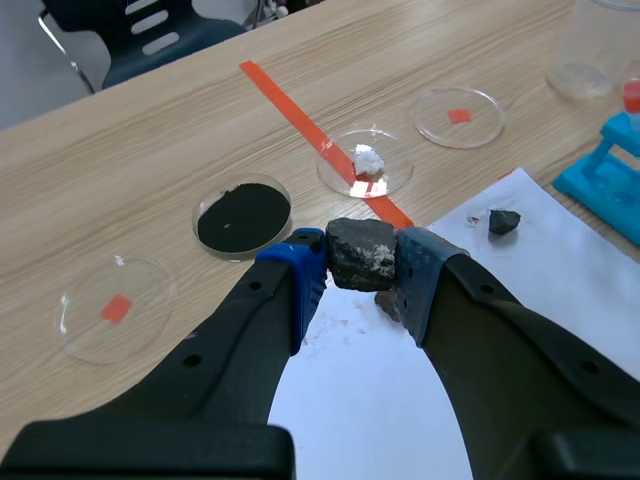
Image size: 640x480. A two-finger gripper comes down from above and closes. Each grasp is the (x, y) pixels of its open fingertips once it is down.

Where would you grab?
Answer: [[342, 162], [395, 163]]

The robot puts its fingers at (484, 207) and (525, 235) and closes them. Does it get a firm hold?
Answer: Yes

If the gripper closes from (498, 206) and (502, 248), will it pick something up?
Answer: Yes

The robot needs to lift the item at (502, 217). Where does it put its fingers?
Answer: [[475, 215], [526, 237]]

